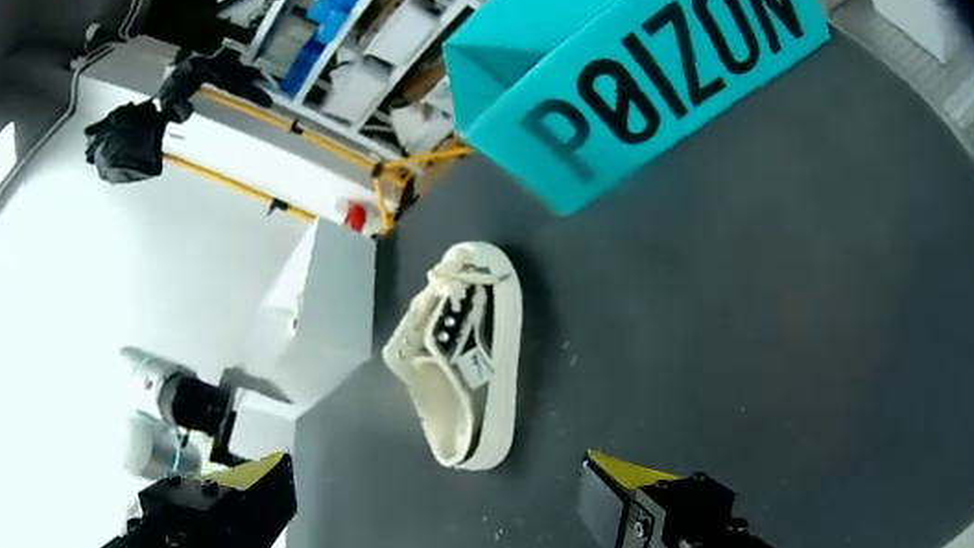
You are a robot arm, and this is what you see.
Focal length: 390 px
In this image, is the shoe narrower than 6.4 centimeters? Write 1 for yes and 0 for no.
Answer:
0
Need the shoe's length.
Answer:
24.1 centimeters.
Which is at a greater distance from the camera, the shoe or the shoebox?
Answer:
The shoe.
